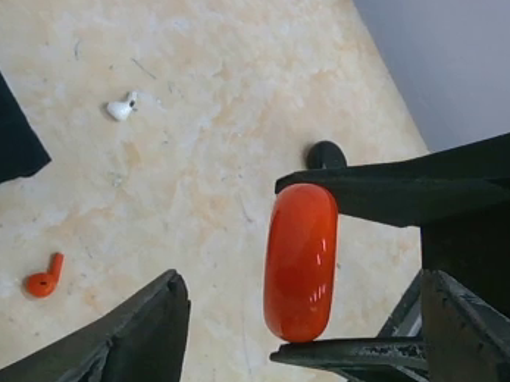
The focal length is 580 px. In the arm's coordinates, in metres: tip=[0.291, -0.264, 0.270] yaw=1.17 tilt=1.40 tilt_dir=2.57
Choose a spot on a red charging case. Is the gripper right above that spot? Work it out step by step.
Red charging case: at (300, 260)
Going straight down, the gripper lands at: (277, 294)
Gap right in the image ≈ 0.003 m
Gap up in the image ≈ 0.009 m
Image right, in the arm's axes = (cos(yaw), sin(yaw)) = (cos(1.17), sin(1.17)) = (0.390, 0.921)
Image up, in the arm's axes = (-sin(yaw), cos(yaw)) = (-0.921, 0.390)
Move = gap right × image right + gap up × image up = 0.003 × (0.390, 0.921) + 0.009 × (-0.921, 0.390) = (-0.007, 0.006) m
Target = tip + move = (0.291, -0.264) + (-0.007, 0.006) = (0.284, -0.258) m
Distance to move = √((-0.007)² + 0.006²) = 0.009 m
Lined up (within 0.02 m)? 0.009 < 0.02, so yes
